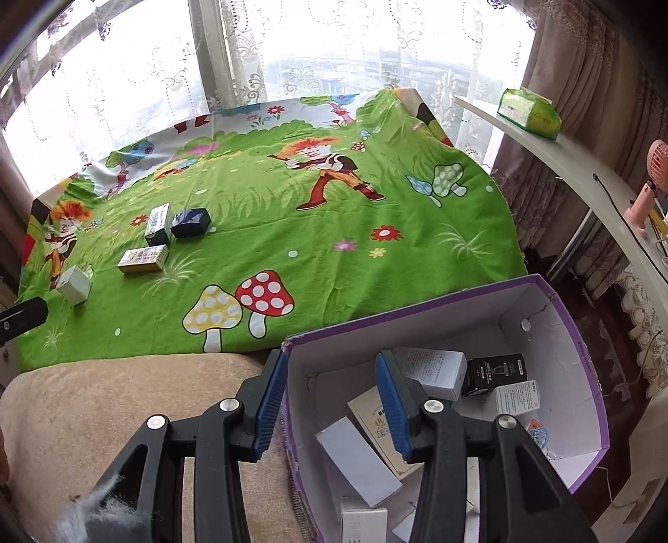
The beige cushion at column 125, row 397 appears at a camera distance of 5.0 in.
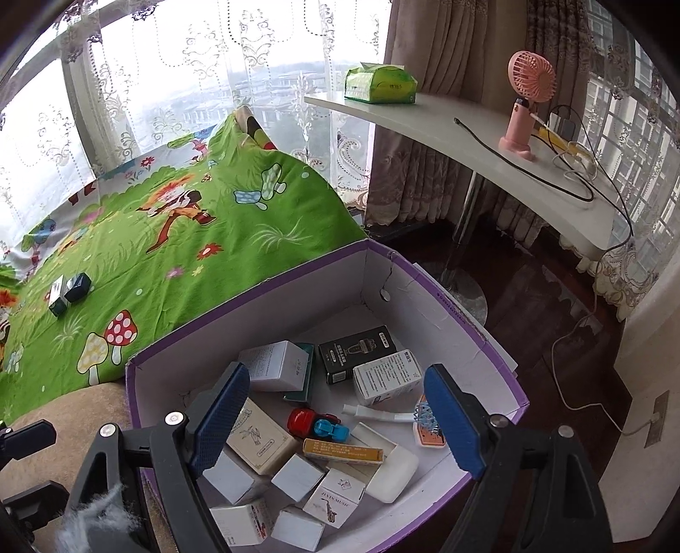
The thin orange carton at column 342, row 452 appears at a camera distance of 8.6 in.
